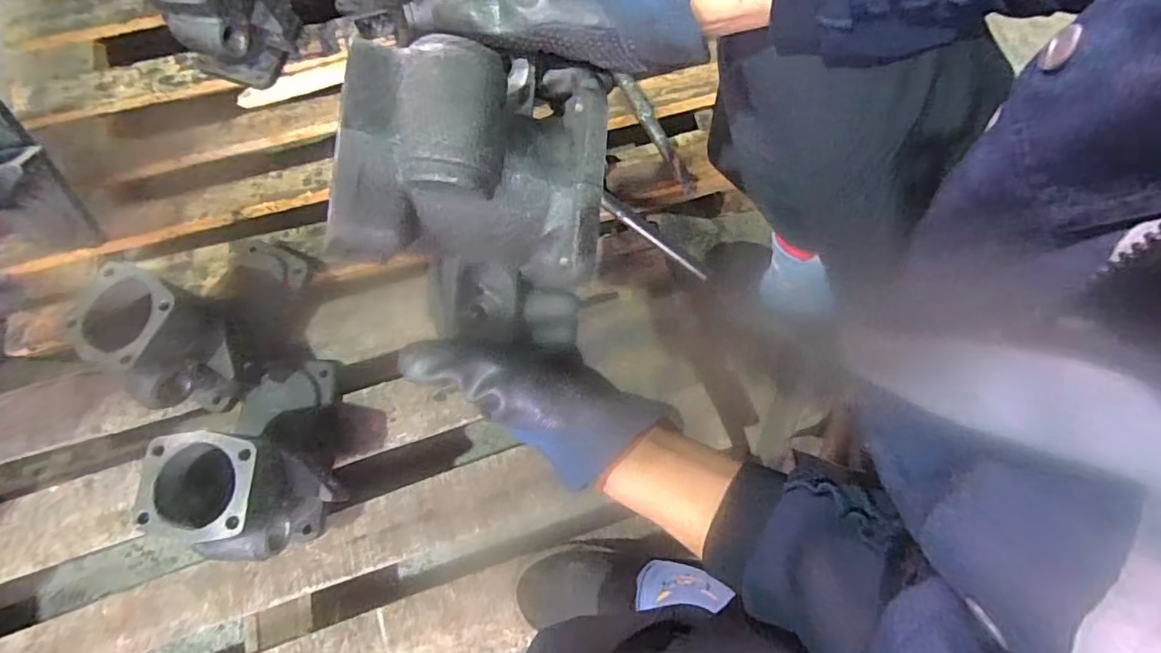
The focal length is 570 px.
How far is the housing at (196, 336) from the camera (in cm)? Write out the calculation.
Endpoints: (74, 307), (322, 266)
Real size ≈ 26.4 cm
Size in pixels = √((322 - 74)² + (307 - 266)²) = 251 px
Distance = focal length × real size / size in pixels = 570 × 26.4 / 251 = 60.0 cm
